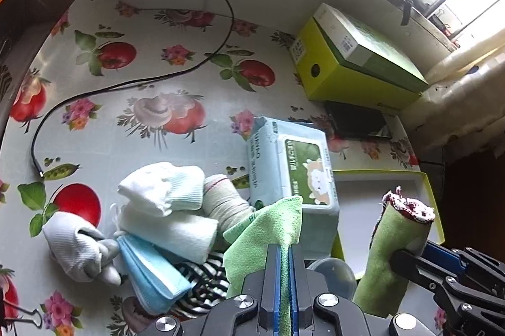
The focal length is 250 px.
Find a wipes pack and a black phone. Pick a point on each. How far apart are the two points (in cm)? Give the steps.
Wipes pack: pixel (288, 155), depth ≈ 27.9 cm
Black phone: pixel (355, 122), depth ≈ 45.2 cm
Offset in the image plane ≈ 16.3 cm
Depth offset = 45.2 - 27.9 = 17.3 cm
Distance = √(offset in the image plane² + depth offset²) = √(16.3² + 17.3²) = 23.8 cm
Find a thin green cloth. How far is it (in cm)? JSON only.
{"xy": [380, 291], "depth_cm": 17.3}
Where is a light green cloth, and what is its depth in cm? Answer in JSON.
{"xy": [277, 222], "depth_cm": 14.4}
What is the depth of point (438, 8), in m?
0.427
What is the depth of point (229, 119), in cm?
33.9
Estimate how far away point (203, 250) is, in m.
0.230
